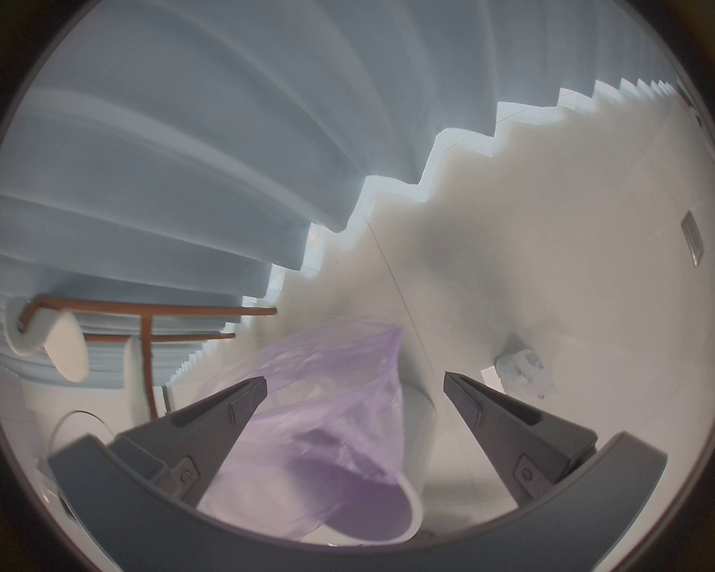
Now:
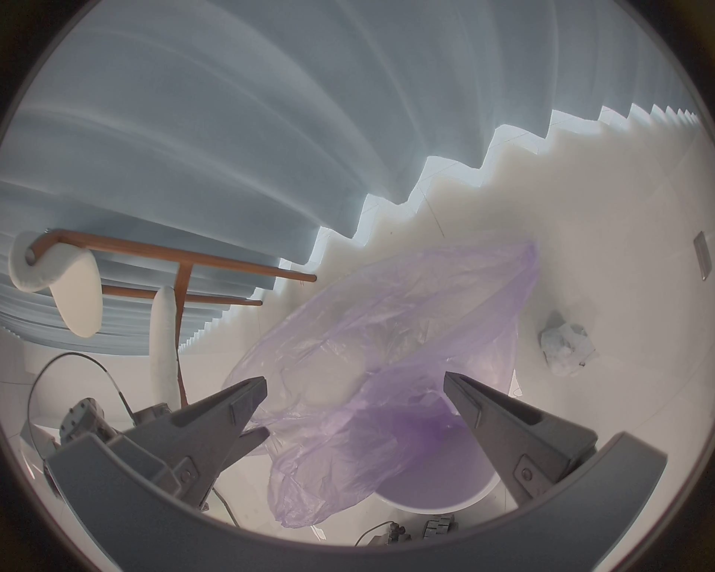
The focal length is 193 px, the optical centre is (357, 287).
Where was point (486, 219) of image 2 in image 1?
[429, 238]
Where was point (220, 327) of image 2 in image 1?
[203, 358]
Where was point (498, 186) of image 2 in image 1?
[442, 199]
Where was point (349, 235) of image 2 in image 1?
[296, 267]
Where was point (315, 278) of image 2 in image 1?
[275, 311]
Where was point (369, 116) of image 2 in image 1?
[276, 157]
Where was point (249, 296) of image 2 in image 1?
[222, 330]
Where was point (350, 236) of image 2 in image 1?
[297, 268]
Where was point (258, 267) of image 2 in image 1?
[215, 310]
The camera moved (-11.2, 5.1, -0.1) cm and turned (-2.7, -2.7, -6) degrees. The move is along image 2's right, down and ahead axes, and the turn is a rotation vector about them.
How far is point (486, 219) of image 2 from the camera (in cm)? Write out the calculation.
Same point in image 1: (429, 238)
Lens distortion: too large to triangulate
Depth ≈ 38.0 cm
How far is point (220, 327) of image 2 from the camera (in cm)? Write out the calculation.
Same point in image 1: (203, 358)
Lens distortion: too large to triangulate
Depth ≈ 105.5 cm
